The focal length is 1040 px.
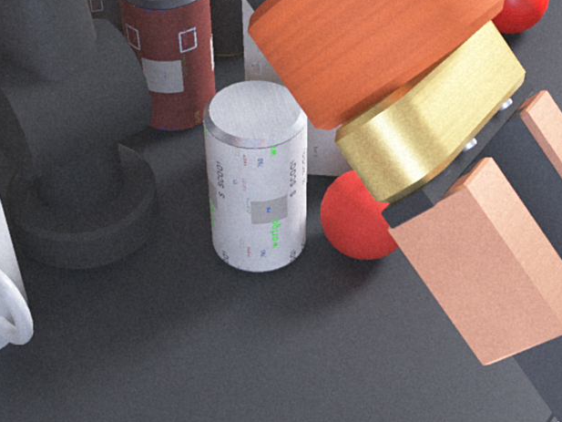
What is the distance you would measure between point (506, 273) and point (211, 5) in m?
0.617

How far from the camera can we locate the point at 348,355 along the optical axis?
673 mm

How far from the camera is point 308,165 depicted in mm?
789

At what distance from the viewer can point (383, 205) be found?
0.694 metres

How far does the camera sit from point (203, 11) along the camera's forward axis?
0.770 meters

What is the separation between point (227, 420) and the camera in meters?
0.640

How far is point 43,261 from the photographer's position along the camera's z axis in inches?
28.62

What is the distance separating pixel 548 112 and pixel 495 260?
0.072 metres

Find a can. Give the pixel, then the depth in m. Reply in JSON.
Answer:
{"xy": [256, 174], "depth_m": 0.656}

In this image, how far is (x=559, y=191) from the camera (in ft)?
1.086

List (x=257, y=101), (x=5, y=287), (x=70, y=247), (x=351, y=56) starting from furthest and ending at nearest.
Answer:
(x=70, y=247)
(x=257, y=101)
(x=5, y=287)
(x=351, y=56)

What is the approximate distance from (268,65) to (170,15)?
0.275 feet

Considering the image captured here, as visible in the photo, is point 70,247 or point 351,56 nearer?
point 351,56

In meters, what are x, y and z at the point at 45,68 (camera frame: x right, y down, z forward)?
(-0.143, -0.086, 0.639)

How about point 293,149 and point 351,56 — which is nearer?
point 351,56

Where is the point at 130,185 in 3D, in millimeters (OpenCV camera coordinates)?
(-106, -18, 738)

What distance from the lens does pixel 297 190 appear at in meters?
0.684

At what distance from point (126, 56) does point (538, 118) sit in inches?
15.24
